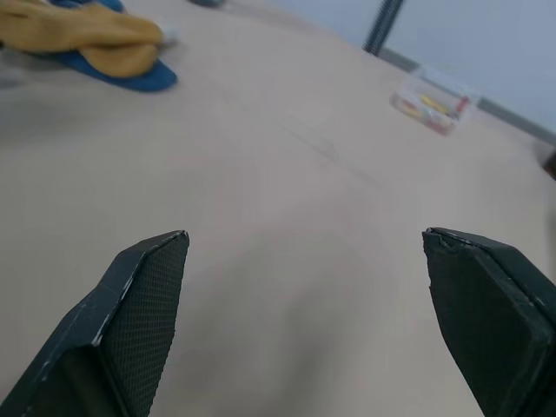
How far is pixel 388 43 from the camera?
2.520 feet

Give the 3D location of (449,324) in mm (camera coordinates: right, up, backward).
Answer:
(43, -28, -82)

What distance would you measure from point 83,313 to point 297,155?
282mm

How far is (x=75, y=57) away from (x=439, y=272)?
0.370 meters

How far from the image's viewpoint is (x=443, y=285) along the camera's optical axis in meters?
0.085

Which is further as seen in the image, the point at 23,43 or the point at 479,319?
the point at 23,43

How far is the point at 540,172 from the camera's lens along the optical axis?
0.471 metres

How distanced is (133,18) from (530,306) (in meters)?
0.447

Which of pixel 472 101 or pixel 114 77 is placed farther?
pixel 472 101

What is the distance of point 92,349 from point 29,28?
352 mm

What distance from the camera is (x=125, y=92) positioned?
1.082 feet

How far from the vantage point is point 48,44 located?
300 mm

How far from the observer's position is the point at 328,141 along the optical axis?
0.365 metres

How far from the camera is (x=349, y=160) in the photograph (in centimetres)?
34.8

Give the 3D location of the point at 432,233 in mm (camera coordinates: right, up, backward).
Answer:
(45, -7, -96)

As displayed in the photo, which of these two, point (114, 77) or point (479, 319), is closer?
point (479, 319)

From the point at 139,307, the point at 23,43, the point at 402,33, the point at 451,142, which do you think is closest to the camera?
the point at 139,307

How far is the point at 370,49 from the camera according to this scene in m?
0.775

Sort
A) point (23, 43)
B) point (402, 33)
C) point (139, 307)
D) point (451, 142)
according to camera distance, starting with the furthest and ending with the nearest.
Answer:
point (402, 33) > point (451, 142) > point (23, 43) > point (139, 307)

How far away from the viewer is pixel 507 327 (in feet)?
0.205

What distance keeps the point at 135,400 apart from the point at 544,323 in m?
0.074

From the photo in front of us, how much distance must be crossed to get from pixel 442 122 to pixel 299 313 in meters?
0.399

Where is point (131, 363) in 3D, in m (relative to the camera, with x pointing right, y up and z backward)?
(-0.027, -0.029, -0.064)
